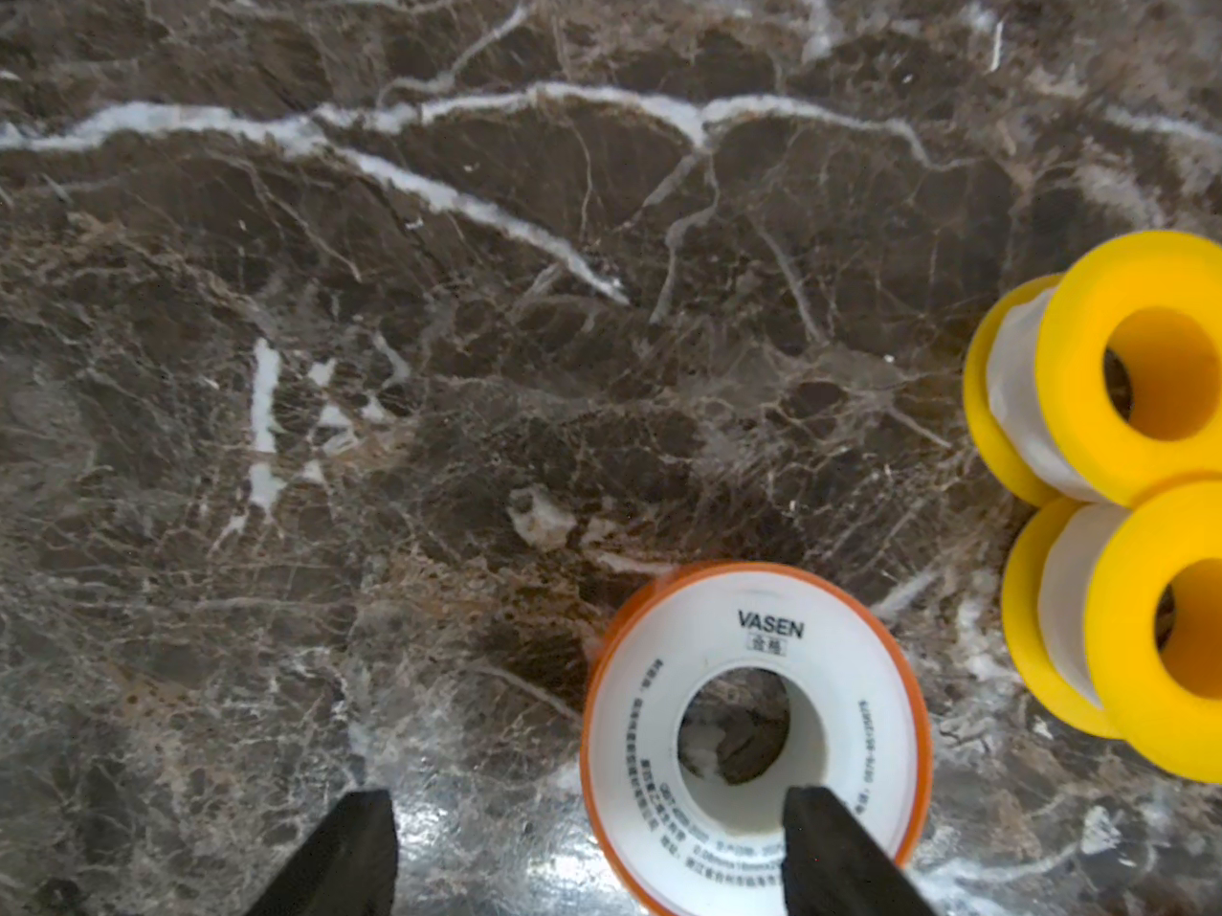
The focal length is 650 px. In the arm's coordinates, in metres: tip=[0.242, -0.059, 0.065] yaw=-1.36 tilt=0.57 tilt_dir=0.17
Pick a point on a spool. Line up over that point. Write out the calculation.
Spool: at (690, 836)
Where the gripper would land: (580, 735)
Gap right in the picture ≈ 0.022 m
Gap up in the picture ≈ -0.019 m
Picture right, in the arm's axes = (cos(yaw), sin(yaw)) = (cos(-1.36), sin(-1.36)) = (0.209, -0.978)
Picture up, in the arm's axes = (-sin(yaw), cos(yaw)) = (0.978, 0.209)
Move = gap right * picture right + gap up * picture up = 0.022 * (0.209, -0.978) + (-0.019) * (0.978, 0.209) = (-0.014, -0.025) m
Goal = tip + move = (0.242, -0.059) + (-0.014, -0.025) = (0.228, -0.084) m
Distance to move = sqrt((-0.014)^2 + (-0.025)^2) = 0.029 m
Already lined up (within 0.02 m)? 0.029 >= 0.02, so no
